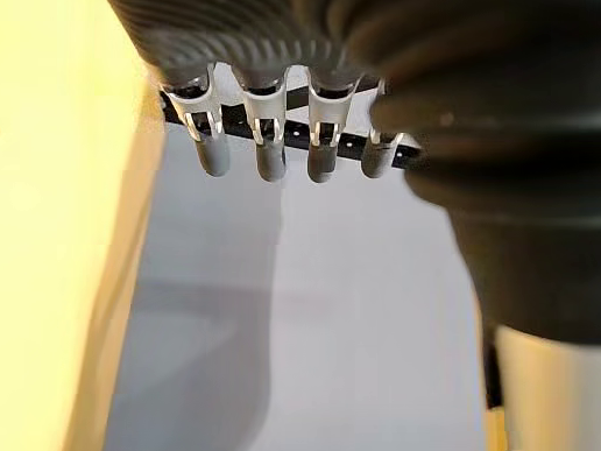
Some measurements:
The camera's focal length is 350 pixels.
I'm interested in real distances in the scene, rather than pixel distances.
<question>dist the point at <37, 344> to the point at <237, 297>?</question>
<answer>561 mm</answer>
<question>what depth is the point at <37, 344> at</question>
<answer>224 mm</answer>
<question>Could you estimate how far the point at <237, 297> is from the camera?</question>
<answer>777 mm</answer>
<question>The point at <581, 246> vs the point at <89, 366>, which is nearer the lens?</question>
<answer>the point at <581, 246></answer>
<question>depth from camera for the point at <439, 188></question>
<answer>56 mm</answer>
